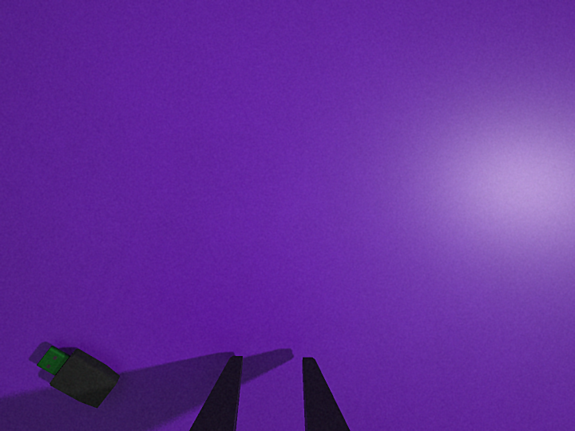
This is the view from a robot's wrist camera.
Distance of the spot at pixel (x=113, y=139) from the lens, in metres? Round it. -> approx. 0.13m
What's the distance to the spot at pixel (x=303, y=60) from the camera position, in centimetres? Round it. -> approx. 14cm
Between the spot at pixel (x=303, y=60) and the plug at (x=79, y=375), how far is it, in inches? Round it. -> approx. 5in
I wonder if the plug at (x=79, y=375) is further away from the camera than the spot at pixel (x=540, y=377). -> no
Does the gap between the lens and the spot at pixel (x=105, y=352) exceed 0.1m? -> yes
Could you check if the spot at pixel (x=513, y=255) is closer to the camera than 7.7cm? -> no
